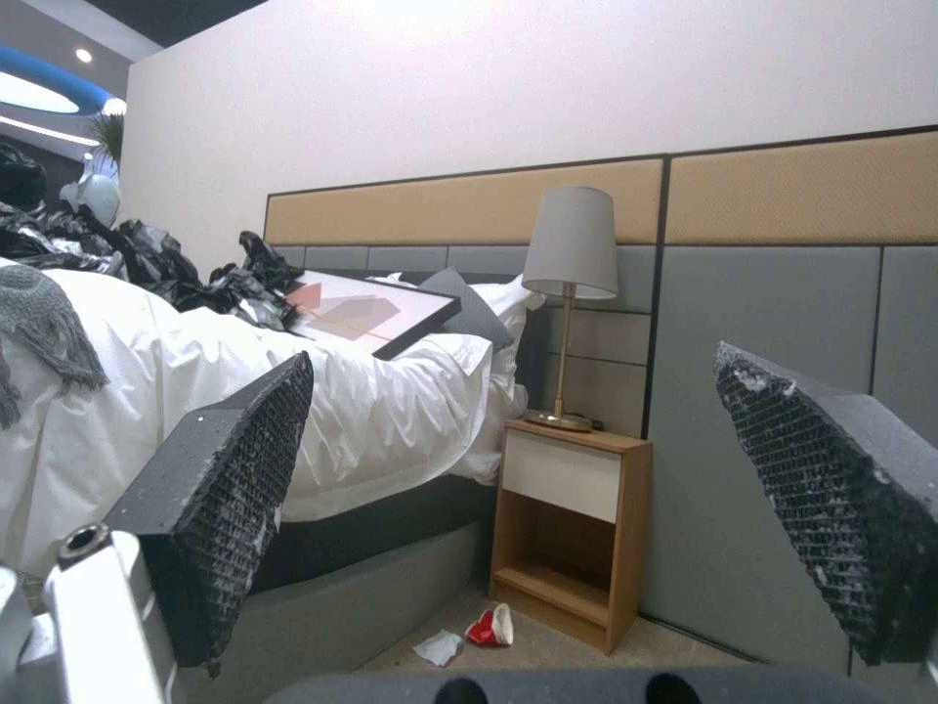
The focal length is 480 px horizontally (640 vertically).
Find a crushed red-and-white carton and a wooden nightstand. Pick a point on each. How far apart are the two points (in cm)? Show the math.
Crushed red-and-white carton: at (492, 629), depth ≈ 128.3 cm
Wooden nightstand: at (568, 470), depth ≈ 138.9 cm
Gap across the image ≈ 37.3 cm
Depth gap = 138.9 - 128.3 = 10.6 cm
Total distance = √(gap across the image² + depth gap²) = √(37.3² + 10.6²) = 38.8 cm
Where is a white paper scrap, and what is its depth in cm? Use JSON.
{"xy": [441, 646], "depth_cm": 123.8}
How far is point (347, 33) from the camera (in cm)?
249.2
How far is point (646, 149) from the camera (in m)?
1.725
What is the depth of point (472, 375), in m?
1.268
